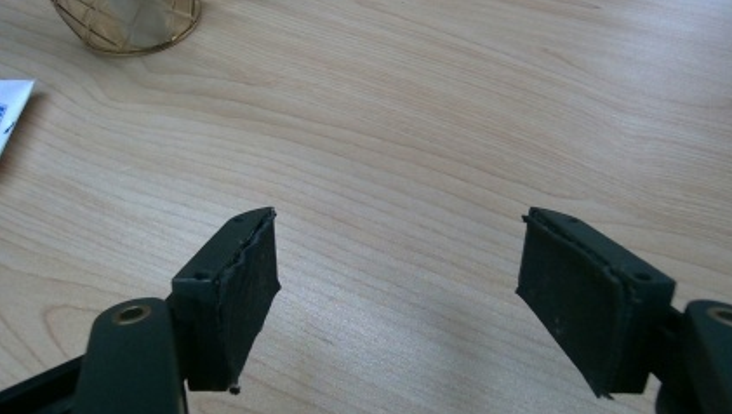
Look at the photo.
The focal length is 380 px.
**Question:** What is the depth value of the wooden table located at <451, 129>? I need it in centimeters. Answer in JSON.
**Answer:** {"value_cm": 18}

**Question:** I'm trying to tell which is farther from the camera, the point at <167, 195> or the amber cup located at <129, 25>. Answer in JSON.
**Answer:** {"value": "amber cup located at <129, 25>"}

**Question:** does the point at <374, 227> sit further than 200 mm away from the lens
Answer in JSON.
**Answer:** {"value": false}

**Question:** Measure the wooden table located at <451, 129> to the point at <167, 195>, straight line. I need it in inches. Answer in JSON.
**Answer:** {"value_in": 5}

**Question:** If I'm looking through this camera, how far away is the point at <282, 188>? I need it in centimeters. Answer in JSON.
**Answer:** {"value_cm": 16}

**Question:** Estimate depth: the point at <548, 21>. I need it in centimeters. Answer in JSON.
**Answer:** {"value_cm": 23}

